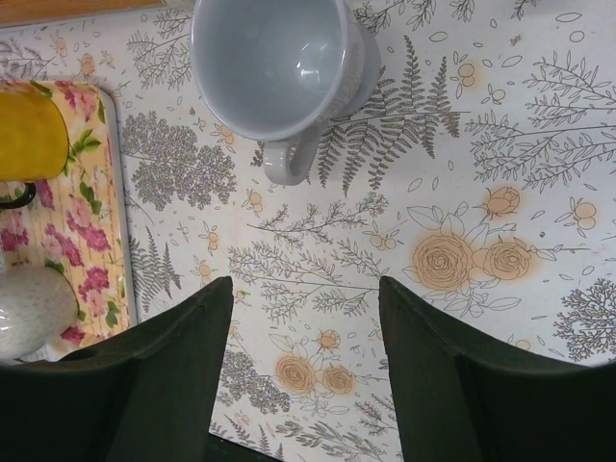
Q1. If objects were handed over in order from the top of the image to the bottom, which of the handle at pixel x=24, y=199 or the yellow mug would be handed over last?
A1. the handle

Q2. If the gripper was sweeping rightward in the camera view to line up with the yellow mug and stopped now, which describes its error, stopped short or overshot?
A2. overshot

